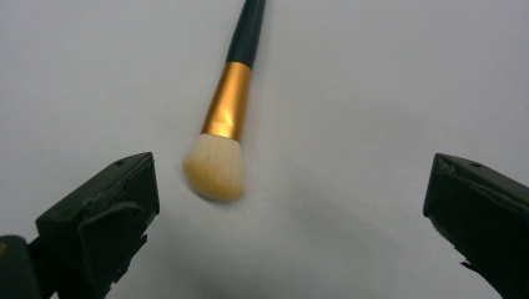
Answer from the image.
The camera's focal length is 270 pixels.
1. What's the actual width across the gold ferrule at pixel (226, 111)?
0.7 in
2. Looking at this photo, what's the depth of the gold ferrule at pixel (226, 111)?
5.8 in
